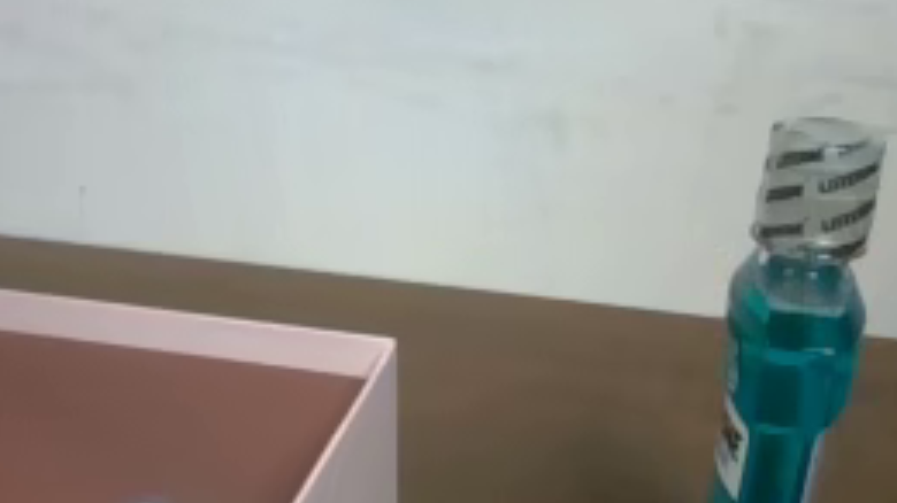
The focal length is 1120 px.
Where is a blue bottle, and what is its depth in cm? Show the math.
Location: (791, 298)
Edge pixels: (726, 395), (839, 413)
Size in pixels = √((839 − 726)² + (413 − 395)²) = 114 px
Real size ≈ 3.2 cm
Distance = focal length × real size ÷ size in pixels = 1120 × 3.2 ÷ 114 = 31.4 cm
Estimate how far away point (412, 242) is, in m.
0.627
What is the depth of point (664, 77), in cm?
57.1
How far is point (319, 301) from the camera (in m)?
0.604
